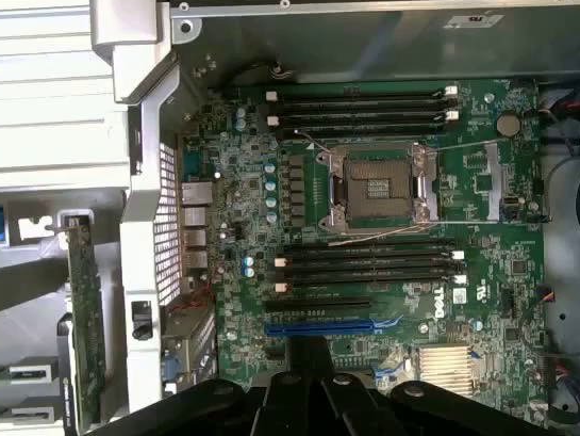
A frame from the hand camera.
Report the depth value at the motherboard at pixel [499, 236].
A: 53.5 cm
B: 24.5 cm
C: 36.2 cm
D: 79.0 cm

C

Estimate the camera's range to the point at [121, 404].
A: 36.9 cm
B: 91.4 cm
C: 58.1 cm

A

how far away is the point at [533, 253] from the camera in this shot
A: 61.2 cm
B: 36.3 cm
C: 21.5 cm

B

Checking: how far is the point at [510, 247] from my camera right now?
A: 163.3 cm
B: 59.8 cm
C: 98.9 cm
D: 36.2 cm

D

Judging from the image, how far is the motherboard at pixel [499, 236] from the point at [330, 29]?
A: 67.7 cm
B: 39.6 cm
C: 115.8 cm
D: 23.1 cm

D

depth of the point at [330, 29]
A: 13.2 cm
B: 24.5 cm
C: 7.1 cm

B

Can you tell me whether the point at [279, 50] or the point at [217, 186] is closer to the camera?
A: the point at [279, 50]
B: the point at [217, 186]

A

